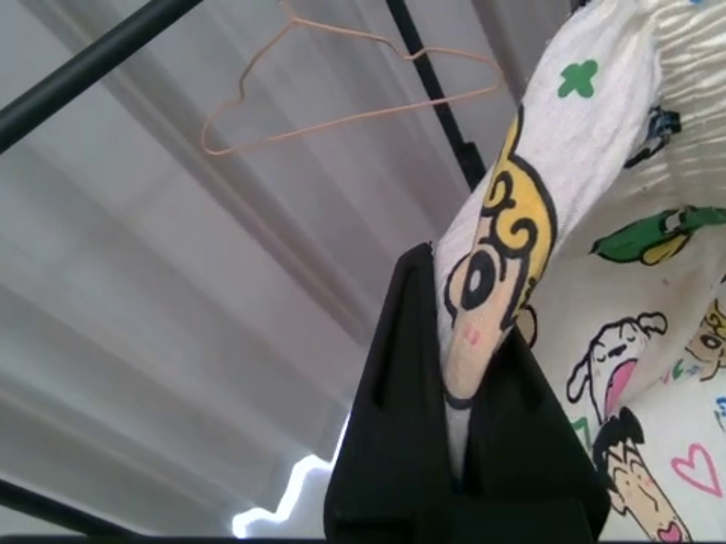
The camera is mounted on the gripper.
Estimate the camera's range to pixel column 38, row 168. Tell me briefly.
Answer:
Pixel column 38, row 168 appears at a camera distance of 841mm.
Camera-to-pixel column 242, row 455 range? Tell me briefly.
Answer:
Pixel column 242, row 455 lies at roughly 1264mm from the camera.
Pixel column 3, row 192 vs pixel column 283, row 319: is the first one farther from the camera? Write 1 for yes and 0 for no.
Answer:
0
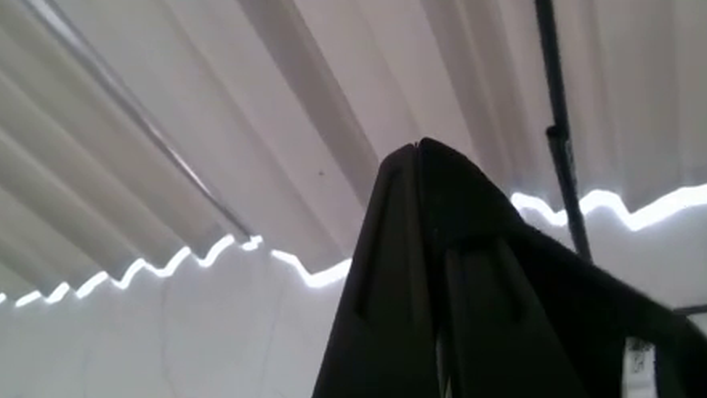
Estimate the camera's range to pixel column 10, row 84. Tell me briefly.
Answer:
Pixel column 10, row 84 appears at a camera distance of 1381mm.
Camera-to-pixel column 242, row 8 range? Tell me briefly.
Answer:
Pixel column 242, row 8 lies at roughly 1106mm from the camera.
Pixel column 71, row 260 vs pixel column 90, row 109: is the first one farther from the camera? Write 1 for yes and 0 for no.
Answer:
1
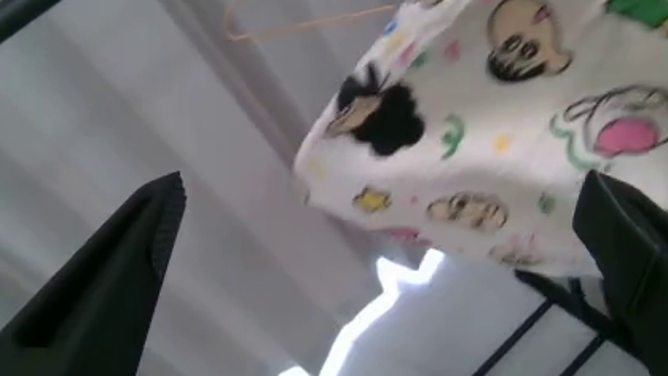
Estimate the camera's range to pixel column 303, row 54. Tell me briefly.
Answer:
Pixel column 303, row 54 appears at a camera distance of 1074mm.
Camera-to-pixel column 369, row 372 range? Tell me briefly.
Answer:
Pixel column 369, row 372 lies at roughly 1270mm from the camera.
Pixel column 185, row 21 vs pixel column 338, row 354: is the first one farther from the camera? Write 1 for yes and 0 for no.
Answer:
0
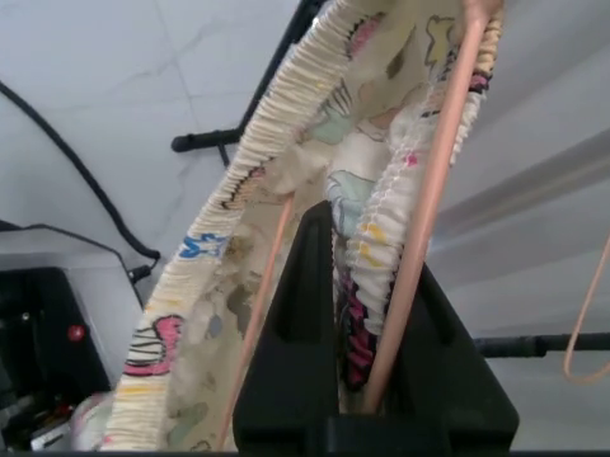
Estimate the camera's range to pixel column 150, row 126. Tell me briefly.
Answer:
Pixel column 150, row 126 appears at a camera distance of 1168mm.
Camera-to-pixel column 474, row 187 range? Tell me briefly.
Answer:
Pixel column 474, row 187 lies at roughly 1116mm from the camera.
Pixel column 609, row 427 vs pixel column 60, row 103: is the first one farther from the camera? Write 1 for yes and 0 for no.
Answer:
0
